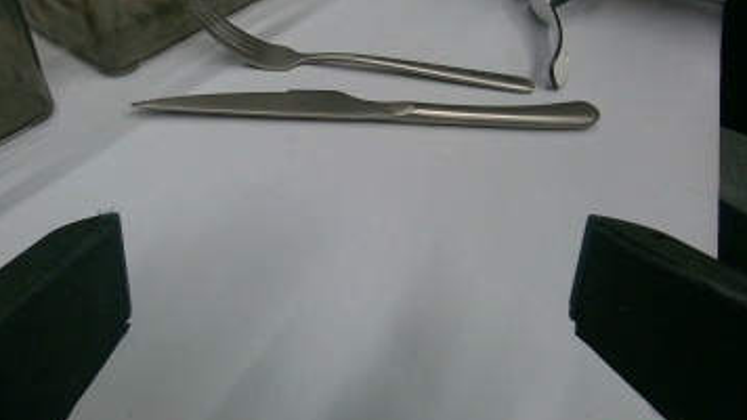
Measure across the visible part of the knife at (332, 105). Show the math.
True size ≈ 22.1 cm
Opposite edges: (162, 98), (598, 117)
Apparent size = sqrt((598 - 162)^2 + (117 - 98)^2) = 436 px
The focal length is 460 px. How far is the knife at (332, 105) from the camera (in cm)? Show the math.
Depth = focal length * true size / apparent size = 460 * 22.1 / 436 = 23.3 cm
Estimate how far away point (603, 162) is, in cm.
22.6
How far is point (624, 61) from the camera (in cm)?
29.3
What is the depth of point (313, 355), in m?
0.146
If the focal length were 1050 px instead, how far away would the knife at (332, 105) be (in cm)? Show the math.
Depth = focal length * true size / apparent size = 1050 * 22.1 / 436 = 53.2 cm
